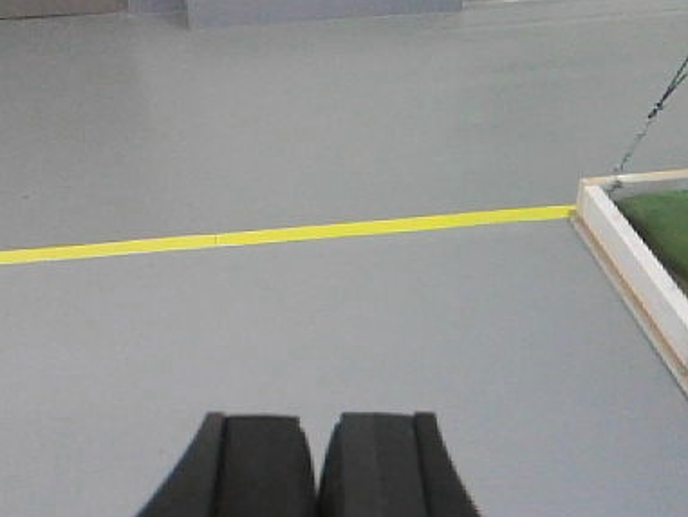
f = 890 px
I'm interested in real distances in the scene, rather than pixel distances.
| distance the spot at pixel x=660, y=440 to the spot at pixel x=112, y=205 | 126.1 cm |
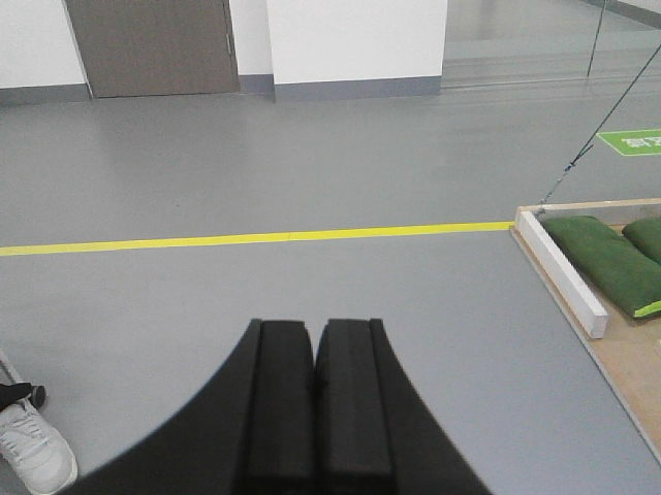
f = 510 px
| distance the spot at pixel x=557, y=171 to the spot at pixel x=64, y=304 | 183.2 cm |
